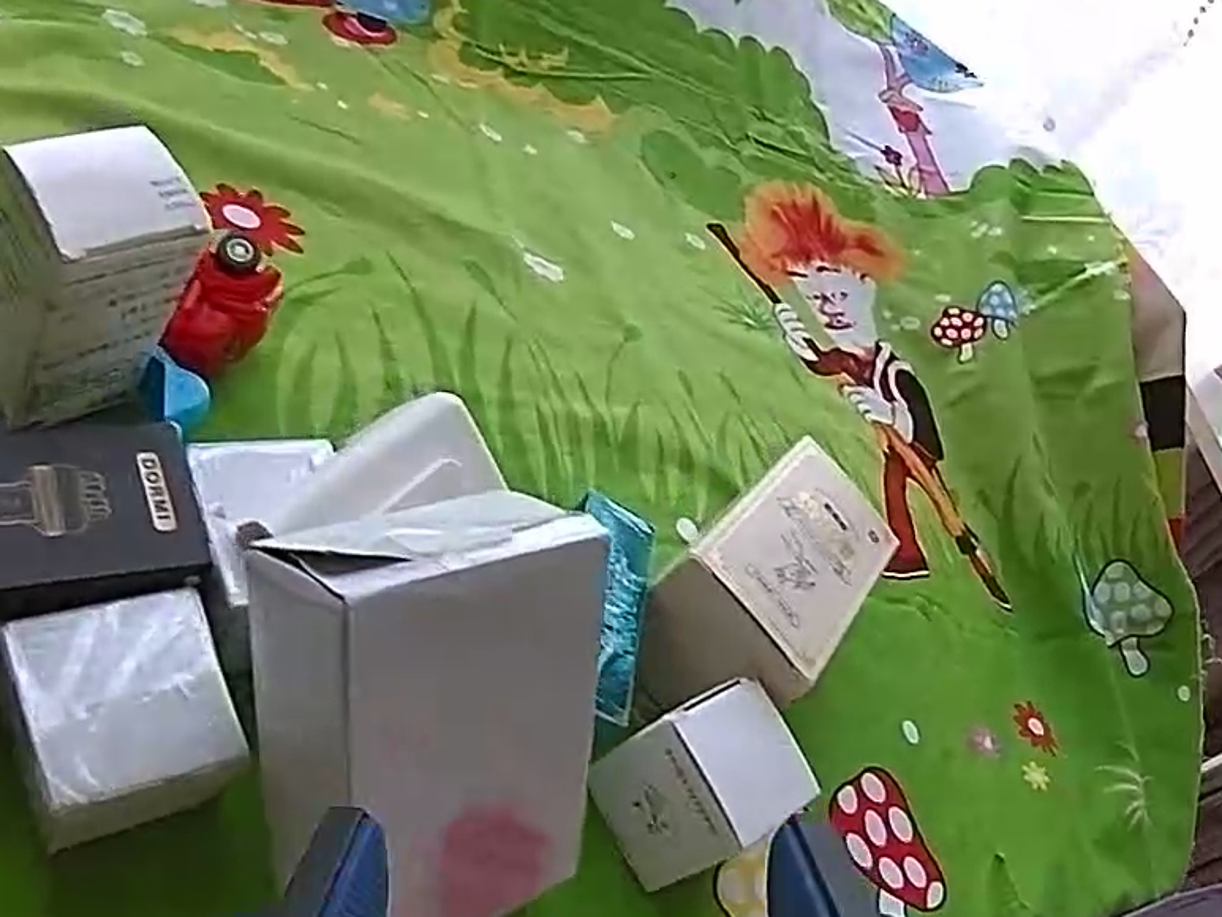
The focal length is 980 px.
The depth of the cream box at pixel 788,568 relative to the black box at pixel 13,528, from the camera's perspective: farther.
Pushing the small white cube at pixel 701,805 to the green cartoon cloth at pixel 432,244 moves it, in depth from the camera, farther
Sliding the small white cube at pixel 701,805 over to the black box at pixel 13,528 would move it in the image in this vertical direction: up.
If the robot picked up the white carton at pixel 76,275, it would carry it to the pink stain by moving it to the right in the frame.
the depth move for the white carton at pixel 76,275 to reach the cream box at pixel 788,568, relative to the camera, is farther
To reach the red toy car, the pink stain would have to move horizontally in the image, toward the left.
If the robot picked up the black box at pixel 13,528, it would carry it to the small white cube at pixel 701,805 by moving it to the right in the frame.
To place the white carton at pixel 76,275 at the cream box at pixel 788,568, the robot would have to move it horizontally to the right in the image.
